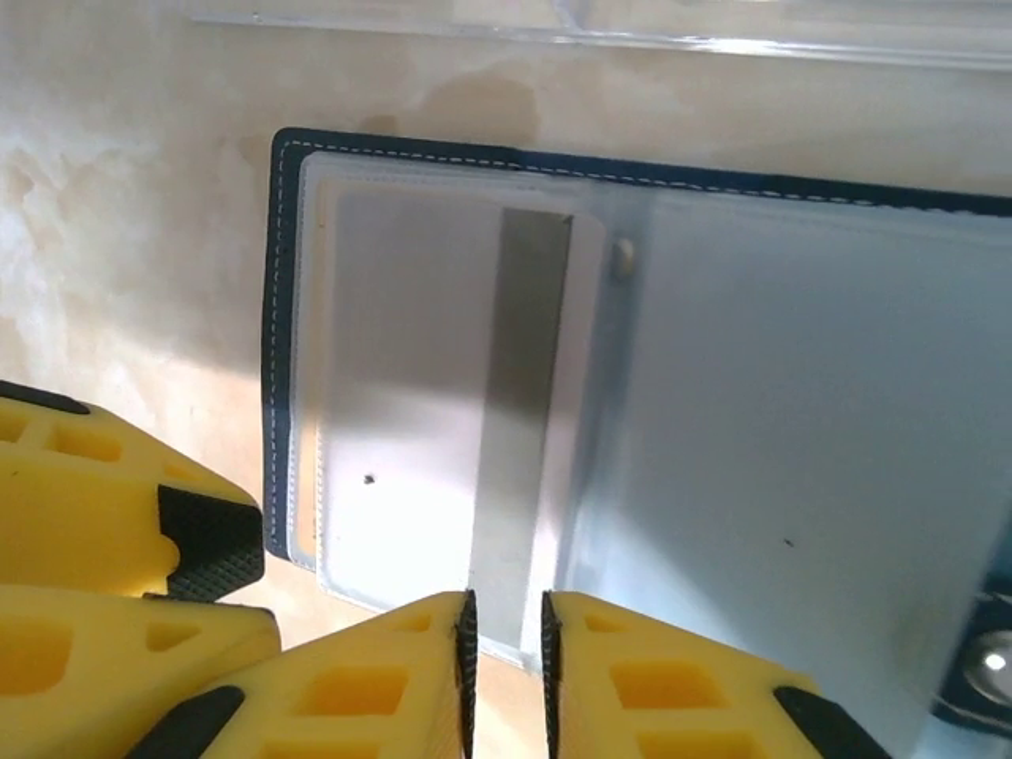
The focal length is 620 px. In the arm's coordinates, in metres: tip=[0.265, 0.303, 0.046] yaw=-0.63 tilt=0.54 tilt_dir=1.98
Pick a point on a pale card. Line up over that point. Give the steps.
Pale card: pixel (404, 364)
Spot straight below the gripper: (589, 535)
Offset right in the picture ≈ -0.042 m
Offset up in the picture ≈ 0.032 m
Picture right, in the arm's axes = (cos(yaw), sin(yaw)) = (cos(-0.63), sin(-0.63)) = (0.808, -0.589)
Picture up, in the arm's axes = (-sin(yaw), cos(yaw)) = (0.589, 0.808)
Move = offset right * picture right + offset up * picture up = -0.042 * (0.808, -0.589) + 0.032 * (0.589, 0.808) = (-0.015, 0.051) m
Target = tip + move = (0.265, 0.303) + (-0.015, 0.051) = (0.250, 0.354) m
Length of the move = sqrt((-0.015)^2 + 0.051^2) = 0.053 m
Lined up before the move (within 0.02 m)? 0.053 >= 0.02, so no
